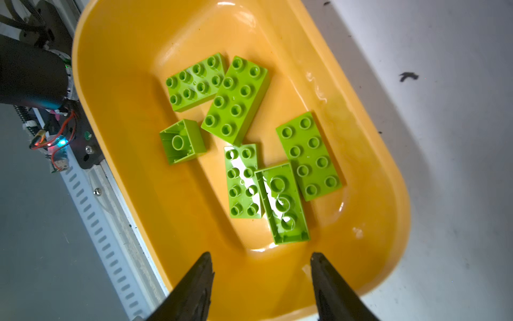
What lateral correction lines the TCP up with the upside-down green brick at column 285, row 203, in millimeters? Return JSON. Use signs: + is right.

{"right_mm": 24}

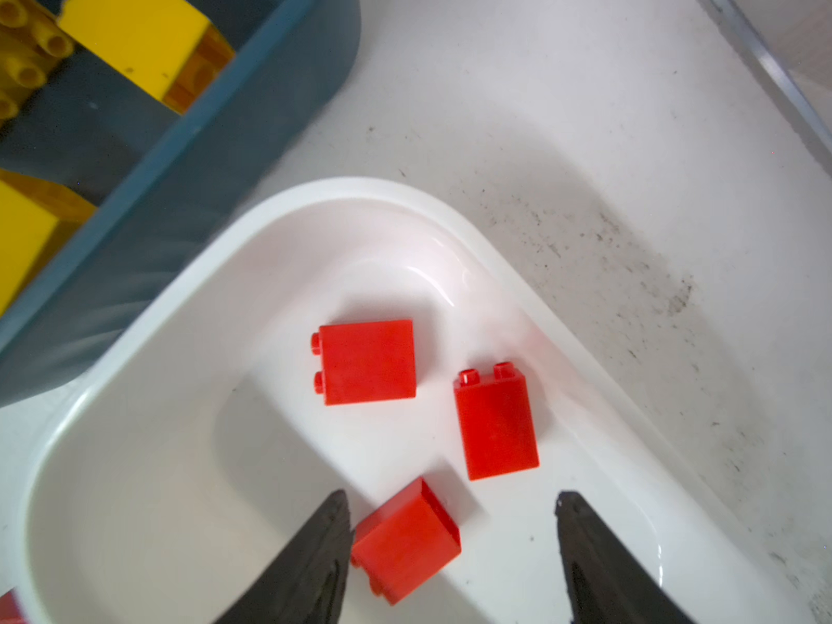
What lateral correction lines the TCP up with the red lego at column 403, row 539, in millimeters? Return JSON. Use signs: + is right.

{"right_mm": -19}

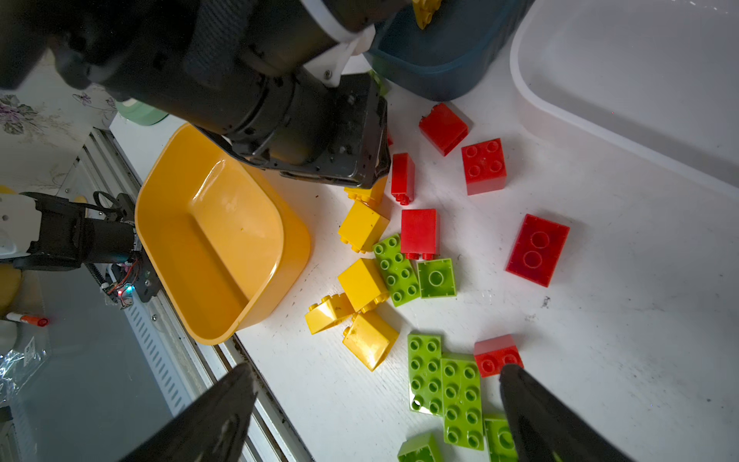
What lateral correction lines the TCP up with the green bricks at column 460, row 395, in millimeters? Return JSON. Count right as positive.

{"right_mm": 76}

